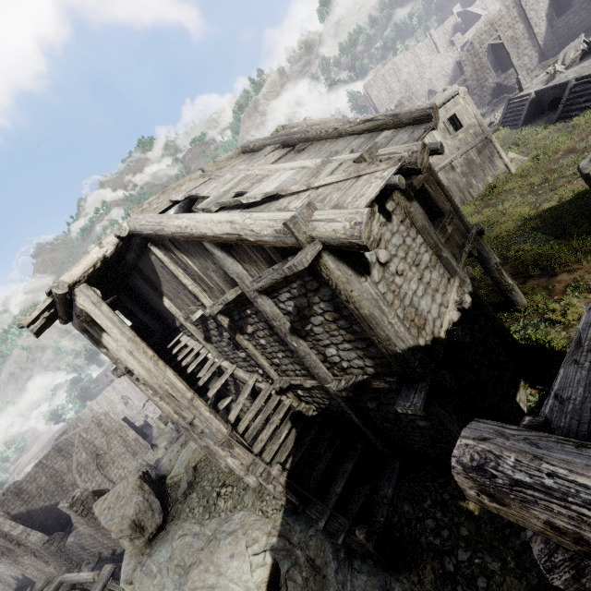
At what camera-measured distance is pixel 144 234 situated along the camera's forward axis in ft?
24.2

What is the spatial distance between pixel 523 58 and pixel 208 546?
51384 millimetres

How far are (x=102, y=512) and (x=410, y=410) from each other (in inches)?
614

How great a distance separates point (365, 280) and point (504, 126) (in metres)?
29.0

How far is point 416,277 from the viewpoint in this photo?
5.63 metres

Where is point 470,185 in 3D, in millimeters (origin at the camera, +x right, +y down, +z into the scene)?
(9975, -6290, 16844)

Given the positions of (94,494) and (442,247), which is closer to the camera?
(442,247)

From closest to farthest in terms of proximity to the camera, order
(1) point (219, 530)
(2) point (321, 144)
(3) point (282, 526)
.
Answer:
(2) point (321, 144) → (3) point (282, 526) → (1) point (219, 530)

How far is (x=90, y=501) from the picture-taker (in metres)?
20.2

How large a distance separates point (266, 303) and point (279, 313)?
0.36m

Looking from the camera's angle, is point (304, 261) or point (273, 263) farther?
point (273, 263)

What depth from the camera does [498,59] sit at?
35.0 m

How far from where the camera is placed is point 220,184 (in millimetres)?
7742

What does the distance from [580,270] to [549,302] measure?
152cm

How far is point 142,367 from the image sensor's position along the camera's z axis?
9.05 m

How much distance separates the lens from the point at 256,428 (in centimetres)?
848

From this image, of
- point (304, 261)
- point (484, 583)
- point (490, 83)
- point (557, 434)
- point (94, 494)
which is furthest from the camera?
point (490, 83)

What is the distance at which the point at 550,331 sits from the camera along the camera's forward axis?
7.57 m

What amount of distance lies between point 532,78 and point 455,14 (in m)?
36.8

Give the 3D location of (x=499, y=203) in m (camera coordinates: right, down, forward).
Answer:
(10.18, -4.59, 14.77)

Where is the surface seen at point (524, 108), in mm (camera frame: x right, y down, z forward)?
(16648, -13566, 21438)

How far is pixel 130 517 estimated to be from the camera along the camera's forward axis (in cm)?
1185

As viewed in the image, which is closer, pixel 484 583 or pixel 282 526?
pixel 484 583
